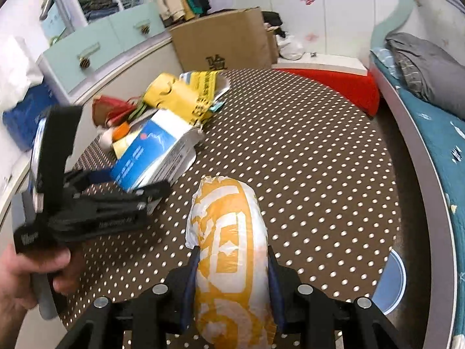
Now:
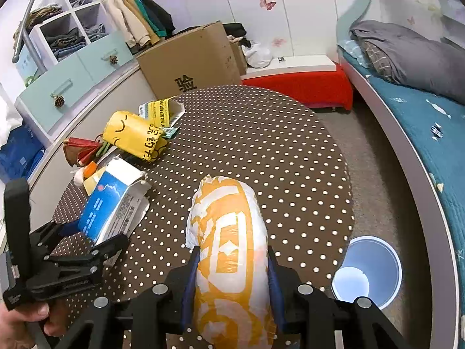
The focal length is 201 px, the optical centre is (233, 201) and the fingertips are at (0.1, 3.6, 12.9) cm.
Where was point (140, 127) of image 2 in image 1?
[189, 94]
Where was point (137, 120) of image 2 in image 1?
[185, 86]
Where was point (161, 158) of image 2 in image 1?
[204, 130]
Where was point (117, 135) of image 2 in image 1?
[161, 98]
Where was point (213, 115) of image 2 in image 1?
[257, 97]
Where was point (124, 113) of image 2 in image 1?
[171, 77]
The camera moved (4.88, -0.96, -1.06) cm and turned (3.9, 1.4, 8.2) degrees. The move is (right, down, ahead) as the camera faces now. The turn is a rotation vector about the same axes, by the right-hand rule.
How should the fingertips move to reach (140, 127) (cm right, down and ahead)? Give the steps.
Same point in image 1: (189, 94)
Lens distortion: too large to triangulate
Estimated depth ≈ 23.9 cm
Right of the camera ≈ -12.7 cm
Down from the camera ≈ -10.0 cm
Offset = (right, down, depth) - fingertips = (-12.7, -10.0, 23.9) - (0.1, 3.6, 12.9) = (-12.8, -13.6, 11.0) cm
Is that point where the fingertips would close? no
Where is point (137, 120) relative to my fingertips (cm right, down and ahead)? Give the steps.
Same point in image 1: (185, 86)
Lens distortion: too large to triangulate
Estimated depth ≈ 24.0 cm
Right of the camera ≈ -13.4 cm
Down from the camera ≈ -11.2 cm
Offset = (right, down, depth) - fingertips = (-13.4, -11.2, 24.0) - (0.1, 3.6, 12.9) = (-13.5, -14.8, 11.1) cm
Is that point where the fingertips would close? no
